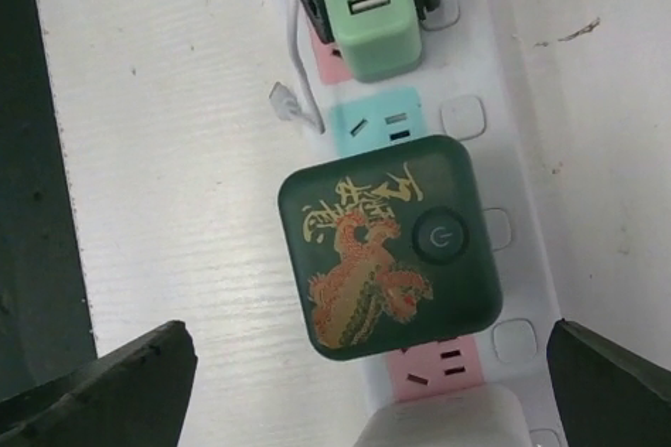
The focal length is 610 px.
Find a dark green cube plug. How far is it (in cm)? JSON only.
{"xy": [382, 214], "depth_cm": 16.5}
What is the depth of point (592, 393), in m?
0.12
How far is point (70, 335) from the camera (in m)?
0.28
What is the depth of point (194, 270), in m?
0.27
